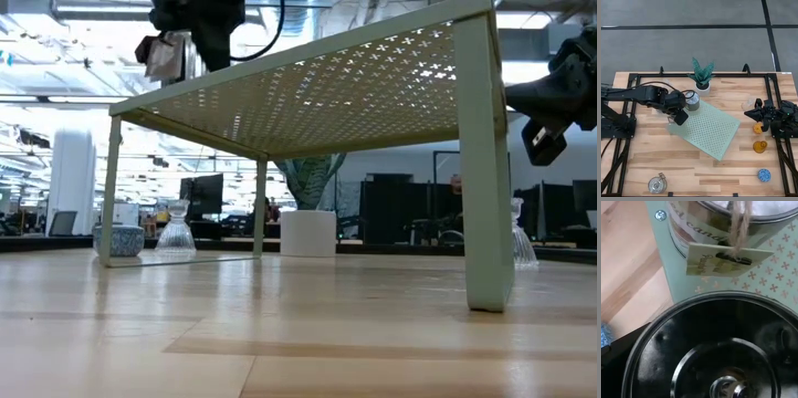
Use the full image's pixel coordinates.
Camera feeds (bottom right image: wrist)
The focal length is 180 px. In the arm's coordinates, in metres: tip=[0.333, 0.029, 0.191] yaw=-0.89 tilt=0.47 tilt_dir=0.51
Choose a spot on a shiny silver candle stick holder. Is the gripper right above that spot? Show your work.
Shiny silver candle stick holder: pixel (730, 359)
Where the gripper would land: (717, 331)
Error right in the image ≈ 0.001 m
Error up in the image ≈ -0.011 m
Image right, in the arm's axes = (cos(yaw), sin(yaw)) = (cos(-0.89), sin(-0.89)) = (0.629, -0.777)
Image up, in the arm's axes = (-sin(yaw), cos(yaw)) = (0.777, 0.629)
Move = error right × image right + error up × image up = 0.001 × (0.629, -0.777) + (-0.011) × (0.777, 0.629) = (-0.008, -0.008) m
Goal = tip + move = (0.333, 0.029) + (-0.008, -0.008) = (0.325, 0.021) m
Distance to move = √((-0.008)² + (-0.008)²) = 0.011 m
Lined up (within 0.02 m)? 0.011 < 0.02, so yes
